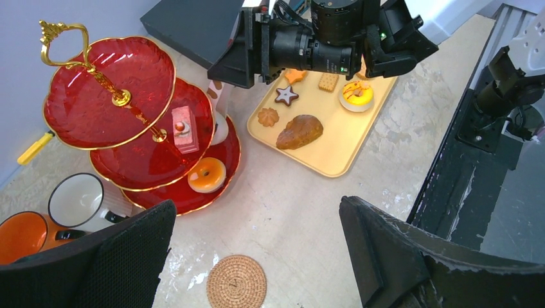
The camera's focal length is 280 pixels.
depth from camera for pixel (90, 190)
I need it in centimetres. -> 44.7 cm
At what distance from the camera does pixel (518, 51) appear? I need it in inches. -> 16.4 in
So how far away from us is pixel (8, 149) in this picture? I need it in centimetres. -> 55.5 cm
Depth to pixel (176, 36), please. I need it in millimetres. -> 617 mm
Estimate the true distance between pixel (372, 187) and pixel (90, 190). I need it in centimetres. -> 48.4 cm
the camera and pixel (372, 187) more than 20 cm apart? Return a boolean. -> true
